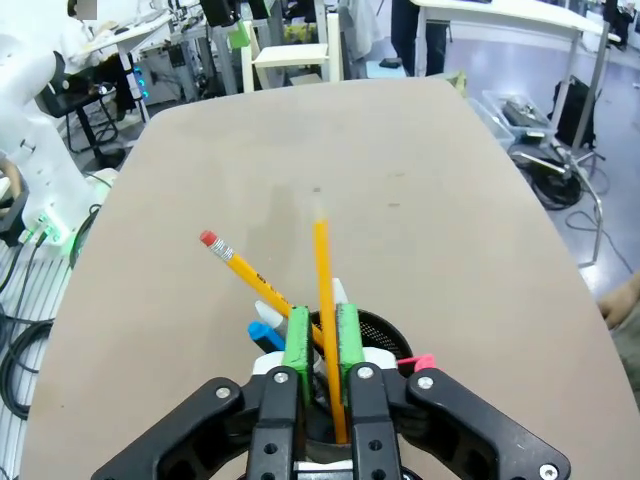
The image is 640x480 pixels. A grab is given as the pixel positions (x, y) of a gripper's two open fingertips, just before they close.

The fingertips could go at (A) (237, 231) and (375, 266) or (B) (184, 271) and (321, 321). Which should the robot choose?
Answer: B

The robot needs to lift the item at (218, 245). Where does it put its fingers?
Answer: [[227, 313], [266, 270]]

